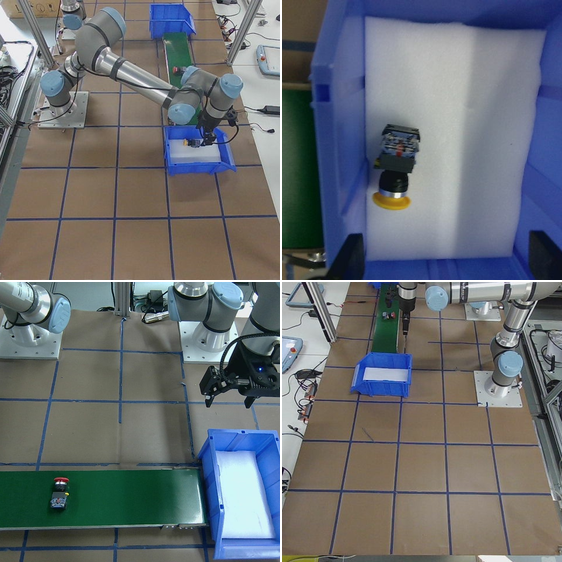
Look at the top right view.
Prompt: Teleop check: in the wrist view, should I jog up or down to line up with the yellow button at (x=395, y=169), and how far? Roughly is fine.
Response: up 19 mm

Prompt: How far is the yellow button at (x=395, y=169) beyond where the jaws currently end, along the gripper axis?
A. 297 mm B. 517 mm C. 170 mm D. 97 mm
Response: D

Prompt: Looking down from my wrist, is the yellow button at (x=395, y=169) off to my left?
A. No B. Yes
Response: B

